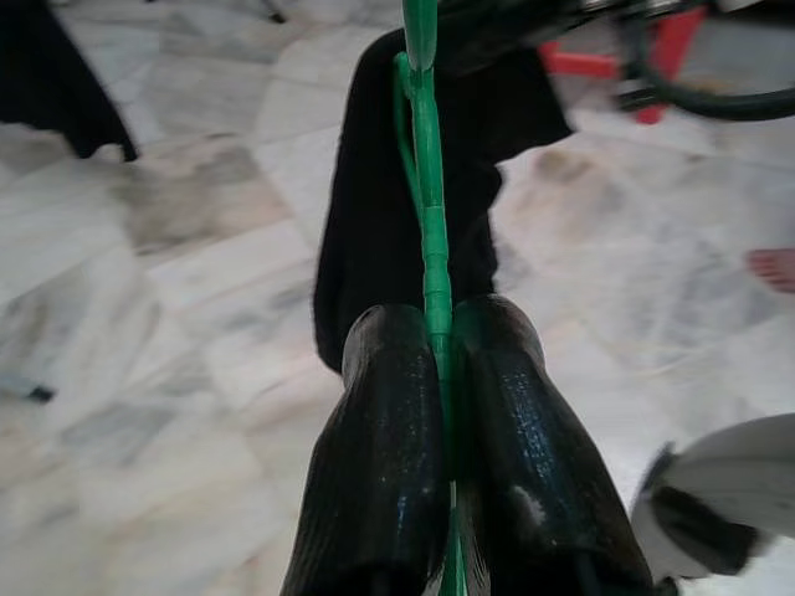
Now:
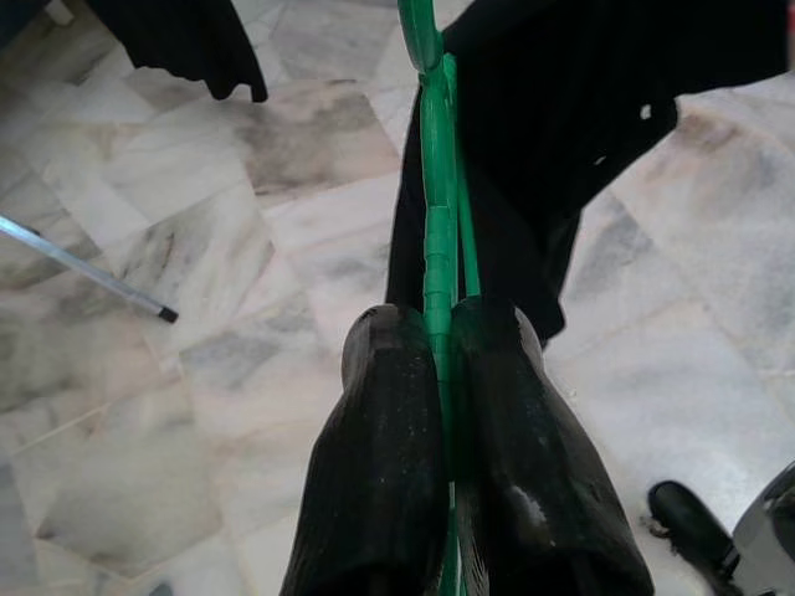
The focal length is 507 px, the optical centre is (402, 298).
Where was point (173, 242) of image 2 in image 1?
[44, 313]
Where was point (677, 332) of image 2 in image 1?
[561, 347]
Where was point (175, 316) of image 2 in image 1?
[51, 393]
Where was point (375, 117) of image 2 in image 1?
[259, 168]
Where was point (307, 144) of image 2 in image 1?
[189, 199]
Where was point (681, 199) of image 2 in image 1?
[549, 226]
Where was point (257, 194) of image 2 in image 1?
[139, 254]
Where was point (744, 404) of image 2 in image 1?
[625, 405]
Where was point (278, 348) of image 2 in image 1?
[174, 413]
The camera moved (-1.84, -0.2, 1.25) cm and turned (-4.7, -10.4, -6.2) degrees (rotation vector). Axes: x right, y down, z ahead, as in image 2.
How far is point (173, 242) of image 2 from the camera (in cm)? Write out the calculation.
Same point in image 1: (44, 313)
Lens distortion: small
With the camera's turn undone = (44, 313) rotated by (4.7, 10.4, 6.2) degrees = (169, 242)
Parallax in x = 169 - 173 = -4 px, too small to triangulate
Depth by eye ~ 105.5 cm
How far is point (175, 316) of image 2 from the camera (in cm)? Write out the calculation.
Same point in image 1: (51, 393)
Lens distortion: small
With the camera's turn undone = (51, 393) rotated by (4.7, 10.4, 6.2) degrees = (170, 314)
Parallax in x = 170 - 175 = -5 px, too small to triangulate
Depth by eye ~ 97.8 cm
